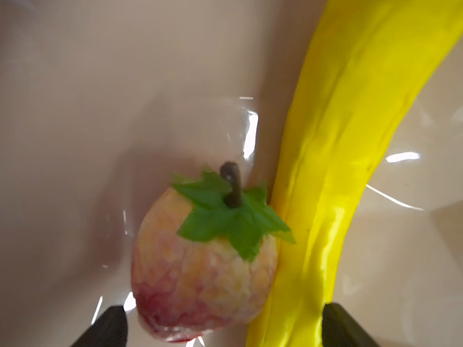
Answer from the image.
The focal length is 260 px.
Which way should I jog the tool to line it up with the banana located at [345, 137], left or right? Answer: right
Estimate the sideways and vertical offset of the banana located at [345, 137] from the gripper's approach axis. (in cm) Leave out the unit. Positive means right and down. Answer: 3.9, -6.2
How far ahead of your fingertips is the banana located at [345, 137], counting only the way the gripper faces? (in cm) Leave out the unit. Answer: 1.3
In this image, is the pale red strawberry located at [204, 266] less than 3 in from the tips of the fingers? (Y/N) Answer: Y
